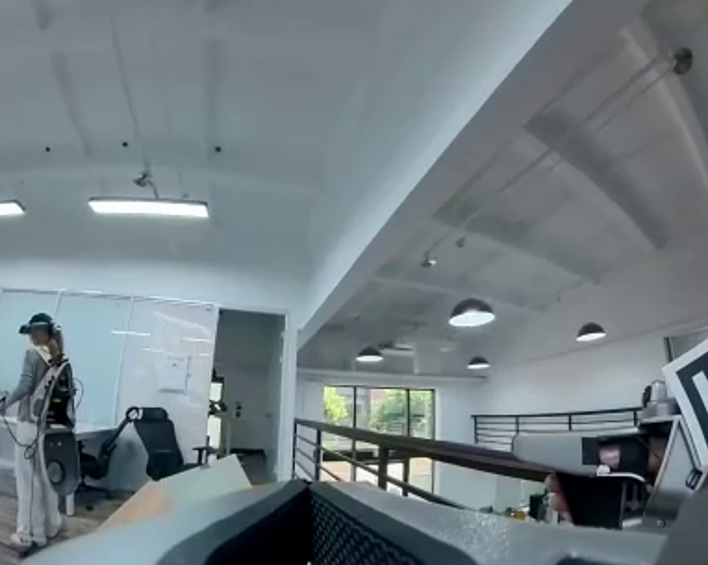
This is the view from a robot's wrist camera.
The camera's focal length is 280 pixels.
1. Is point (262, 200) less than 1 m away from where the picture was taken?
no
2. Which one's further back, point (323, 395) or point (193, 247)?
point (323, 395)
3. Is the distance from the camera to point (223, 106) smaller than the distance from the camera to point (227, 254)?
yes
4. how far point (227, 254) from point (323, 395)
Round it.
approx. 4.1 m
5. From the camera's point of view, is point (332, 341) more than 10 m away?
no
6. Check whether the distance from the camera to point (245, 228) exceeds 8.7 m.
no
